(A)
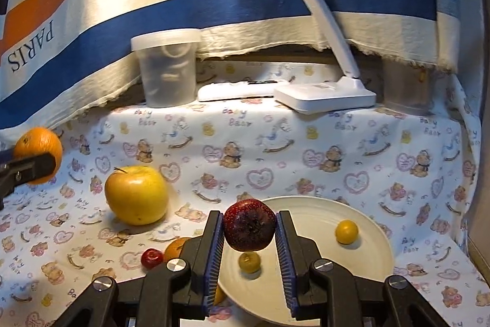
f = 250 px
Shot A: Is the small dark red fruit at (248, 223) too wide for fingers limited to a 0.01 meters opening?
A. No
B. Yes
B
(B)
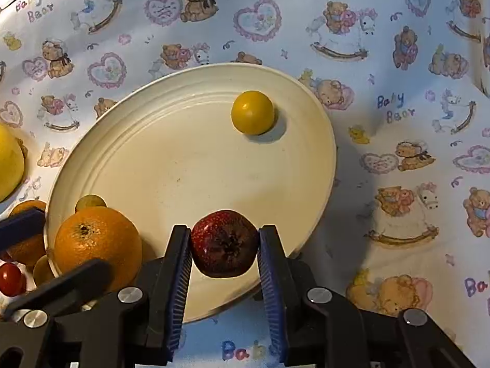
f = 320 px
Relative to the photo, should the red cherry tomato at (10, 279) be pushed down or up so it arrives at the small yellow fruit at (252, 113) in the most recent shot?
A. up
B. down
A
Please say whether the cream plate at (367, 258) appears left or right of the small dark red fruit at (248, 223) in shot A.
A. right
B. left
A
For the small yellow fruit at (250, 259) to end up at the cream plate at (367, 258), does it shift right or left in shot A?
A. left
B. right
B
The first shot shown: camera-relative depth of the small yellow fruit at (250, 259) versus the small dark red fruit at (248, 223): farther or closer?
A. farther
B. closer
A
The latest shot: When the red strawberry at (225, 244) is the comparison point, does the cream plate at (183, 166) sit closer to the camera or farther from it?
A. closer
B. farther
B
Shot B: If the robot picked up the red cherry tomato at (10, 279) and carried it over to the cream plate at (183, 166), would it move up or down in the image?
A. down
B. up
B
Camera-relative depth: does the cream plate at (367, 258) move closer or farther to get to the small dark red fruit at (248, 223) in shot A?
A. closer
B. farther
A
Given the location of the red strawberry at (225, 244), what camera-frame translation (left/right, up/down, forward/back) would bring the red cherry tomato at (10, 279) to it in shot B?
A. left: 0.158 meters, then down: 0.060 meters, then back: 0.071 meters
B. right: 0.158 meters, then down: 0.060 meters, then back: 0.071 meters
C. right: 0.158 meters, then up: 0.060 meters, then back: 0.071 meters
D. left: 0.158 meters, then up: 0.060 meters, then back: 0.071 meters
C
